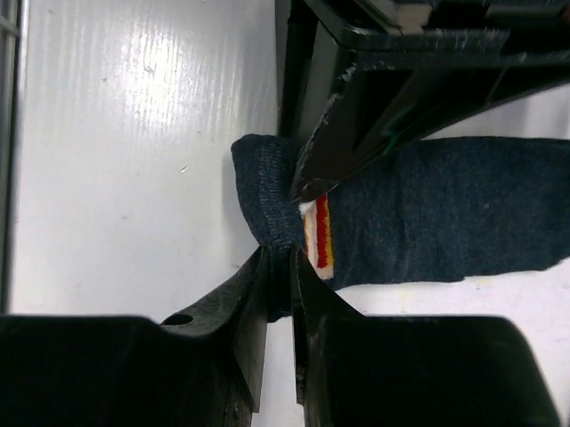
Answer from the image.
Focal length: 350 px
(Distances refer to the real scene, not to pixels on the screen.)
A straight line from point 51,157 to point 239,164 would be 9.5 cm long.
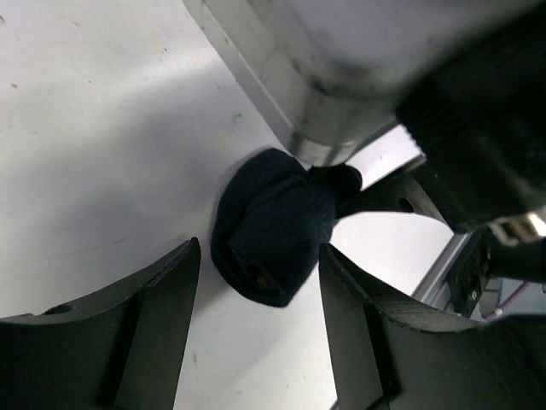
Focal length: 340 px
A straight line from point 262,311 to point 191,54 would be 14.6 cm long.
